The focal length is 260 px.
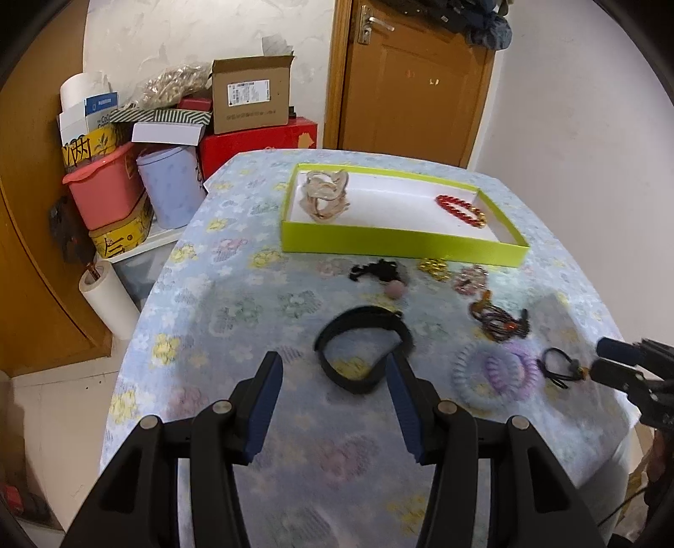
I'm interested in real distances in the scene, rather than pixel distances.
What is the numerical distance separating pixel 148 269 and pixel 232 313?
2.470 feet

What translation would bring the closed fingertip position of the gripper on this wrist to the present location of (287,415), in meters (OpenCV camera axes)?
(-0.026, 0.039, 0.006)

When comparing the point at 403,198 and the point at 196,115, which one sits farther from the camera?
the point at 196,115

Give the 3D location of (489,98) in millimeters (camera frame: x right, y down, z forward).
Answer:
(861, -1053, 936)

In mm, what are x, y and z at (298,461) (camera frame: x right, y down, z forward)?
(-19, 94, 118)

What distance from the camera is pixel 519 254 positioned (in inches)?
9.50

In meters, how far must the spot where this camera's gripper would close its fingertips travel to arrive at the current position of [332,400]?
0.036

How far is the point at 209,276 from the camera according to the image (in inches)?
8.14

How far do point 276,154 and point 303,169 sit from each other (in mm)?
155

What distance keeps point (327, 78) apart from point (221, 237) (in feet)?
2.946

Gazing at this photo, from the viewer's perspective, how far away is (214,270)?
212 millimetres

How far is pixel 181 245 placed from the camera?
0.232 metres

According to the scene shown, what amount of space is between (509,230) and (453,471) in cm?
32.2

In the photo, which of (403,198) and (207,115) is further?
(207,115)

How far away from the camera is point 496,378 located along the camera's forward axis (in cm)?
15.6

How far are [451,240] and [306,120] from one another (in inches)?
31.63

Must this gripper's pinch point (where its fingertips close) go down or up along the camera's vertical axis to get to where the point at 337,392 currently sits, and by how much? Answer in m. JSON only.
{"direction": "down", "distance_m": 0.028}

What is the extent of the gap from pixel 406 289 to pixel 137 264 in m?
0.841

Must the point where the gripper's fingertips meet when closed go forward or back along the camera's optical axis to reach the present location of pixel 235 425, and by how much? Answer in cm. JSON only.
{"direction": "back", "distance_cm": 6.1}

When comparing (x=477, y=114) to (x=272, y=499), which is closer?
(x=272, y=499)

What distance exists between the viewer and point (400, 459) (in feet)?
0.400

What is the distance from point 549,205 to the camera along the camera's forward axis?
895mm

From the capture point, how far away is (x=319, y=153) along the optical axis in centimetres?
44.2

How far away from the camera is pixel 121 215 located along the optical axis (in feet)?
1.815

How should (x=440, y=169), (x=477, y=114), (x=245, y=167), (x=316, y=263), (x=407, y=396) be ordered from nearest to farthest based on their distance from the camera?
(x=407, y=396) → (x=316, y=263) → (x=245, y=167) → (x=440, y=169) → (x=477, y=114)

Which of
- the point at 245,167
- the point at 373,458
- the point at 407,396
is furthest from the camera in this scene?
the point at 245,167

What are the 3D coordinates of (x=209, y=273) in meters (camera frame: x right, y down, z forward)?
(-0.109, -0.014, 0.209)
